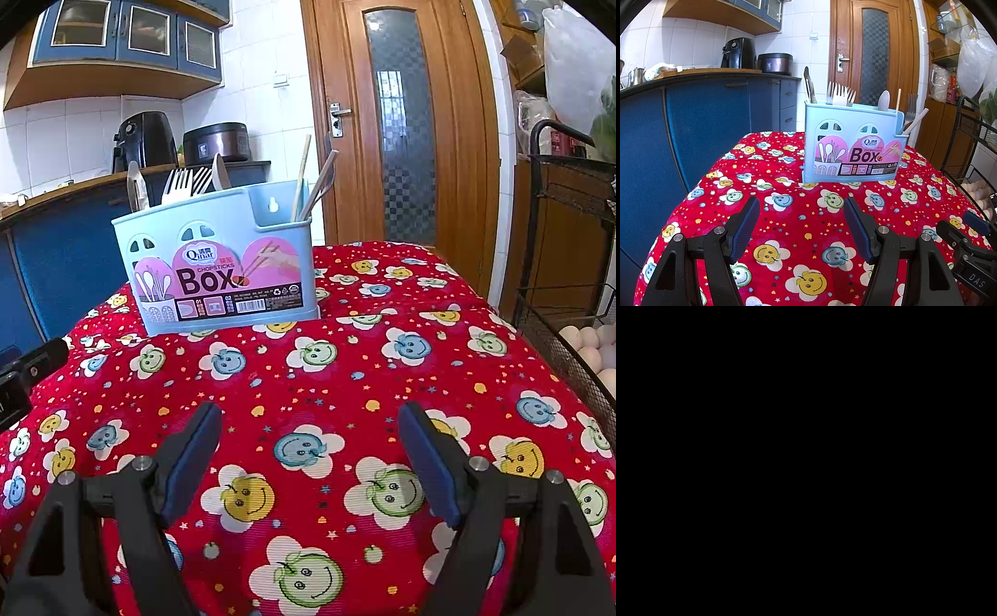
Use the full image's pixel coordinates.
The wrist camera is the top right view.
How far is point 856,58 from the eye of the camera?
1.158 meters

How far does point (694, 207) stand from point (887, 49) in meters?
1.618

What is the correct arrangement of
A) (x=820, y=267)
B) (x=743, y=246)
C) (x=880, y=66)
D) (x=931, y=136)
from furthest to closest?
(x=880, y=66) > (x=931, y=136) > (x=820, y=267) > (x=743, y=246)

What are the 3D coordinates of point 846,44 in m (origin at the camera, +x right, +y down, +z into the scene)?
(0.353, -0.988, 1.122)

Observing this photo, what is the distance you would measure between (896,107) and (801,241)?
0.293 metres

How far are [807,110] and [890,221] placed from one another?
0.201m

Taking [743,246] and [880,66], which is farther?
[880,66]

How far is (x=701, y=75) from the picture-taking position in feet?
1.294

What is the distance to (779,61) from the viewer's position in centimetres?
106.5

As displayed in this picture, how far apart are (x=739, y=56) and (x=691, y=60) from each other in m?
0.365

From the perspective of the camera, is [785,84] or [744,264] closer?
[744,264]

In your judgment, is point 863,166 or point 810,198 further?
point 863,166

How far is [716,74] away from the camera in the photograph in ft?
1.510

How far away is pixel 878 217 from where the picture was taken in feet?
0.620

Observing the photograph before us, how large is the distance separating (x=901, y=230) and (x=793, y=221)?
15.1 centimetres

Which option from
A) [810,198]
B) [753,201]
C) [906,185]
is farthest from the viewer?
[906,185]

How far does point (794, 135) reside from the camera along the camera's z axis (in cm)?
46.7

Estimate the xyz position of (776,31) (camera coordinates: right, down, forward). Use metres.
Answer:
(-0.313, -1.241, 1.187)

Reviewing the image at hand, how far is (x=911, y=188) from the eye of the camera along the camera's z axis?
239mm

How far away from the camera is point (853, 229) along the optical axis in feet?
0.286

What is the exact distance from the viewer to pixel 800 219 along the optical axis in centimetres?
18.8

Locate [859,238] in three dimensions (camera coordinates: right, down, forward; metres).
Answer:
(0.030, 0.048, 0.075)

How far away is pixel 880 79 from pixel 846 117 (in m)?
1.298
